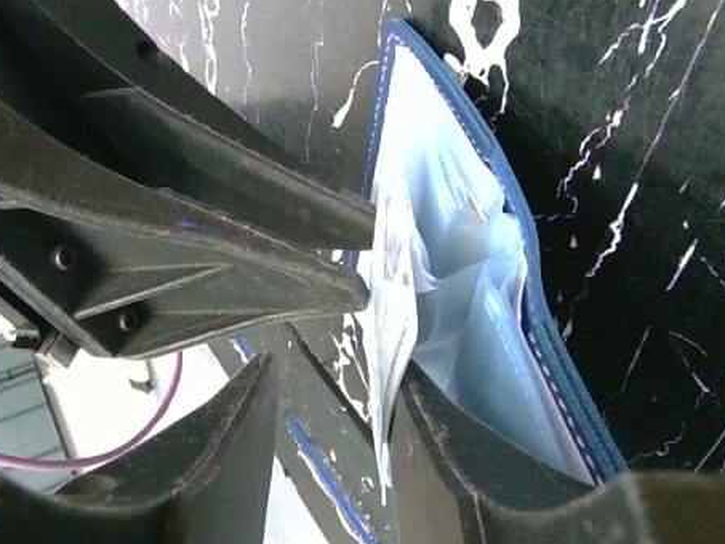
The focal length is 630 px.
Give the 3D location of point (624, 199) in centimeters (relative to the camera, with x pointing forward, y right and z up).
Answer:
(12.4, 5.1, 1.4)

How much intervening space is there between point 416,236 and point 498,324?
32mm

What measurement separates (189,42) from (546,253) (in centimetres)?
22.5

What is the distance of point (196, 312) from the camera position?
0.593ft

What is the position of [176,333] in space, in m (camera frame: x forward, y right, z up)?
(0.182, -0.055, -0.018)

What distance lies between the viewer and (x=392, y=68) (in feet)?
0.557

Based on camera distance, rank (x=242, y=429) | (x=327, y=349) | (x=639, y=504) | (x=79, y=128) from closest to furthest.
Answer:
(x=639, y=504) → (x=242, y=429) → (x=79, y=128) → (x=327, y=349)

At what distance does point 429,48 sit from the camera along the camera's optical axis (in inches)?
6.15

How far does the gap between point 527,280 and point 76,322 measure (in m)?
0.118

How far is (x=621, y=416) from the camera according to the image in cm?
14.2

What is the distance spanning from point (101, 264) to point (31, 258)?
0.020 meters

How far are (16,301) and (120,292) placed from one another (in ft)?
0.101

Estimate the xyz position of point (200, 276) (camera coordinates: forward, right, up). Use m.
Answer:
(0.161, -0.042, -0.001)

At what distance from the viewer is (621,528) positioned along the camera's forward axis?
0.115ft

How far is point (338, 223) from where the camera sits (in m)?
0.179

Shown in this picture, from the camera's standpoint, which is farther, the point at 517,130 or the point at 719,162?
the point at 517,130

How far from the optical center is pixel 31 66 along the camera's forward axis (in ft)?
0.527

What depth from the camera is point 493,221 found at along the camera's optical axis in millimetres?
142

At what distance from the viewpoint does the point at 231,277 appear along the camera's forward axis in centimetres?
16.1

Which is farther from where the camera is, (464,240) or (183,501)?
(464,240)

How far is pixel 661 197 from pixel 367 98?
0.097 meters

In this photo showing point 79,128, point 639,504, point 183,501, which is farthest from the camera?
point 79,128

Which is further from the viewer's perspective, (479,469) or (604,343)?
(604,343)
